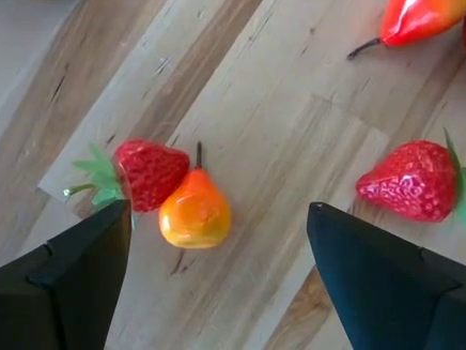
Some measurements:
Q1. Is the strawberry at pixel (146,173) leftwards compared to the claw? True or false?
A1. True.

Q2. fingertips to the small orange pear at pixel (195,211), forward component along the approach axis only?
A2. Estimated 25 millimetres.

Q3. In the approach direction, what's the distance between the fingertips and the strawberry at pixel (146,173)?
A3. 36 millimetres or so.

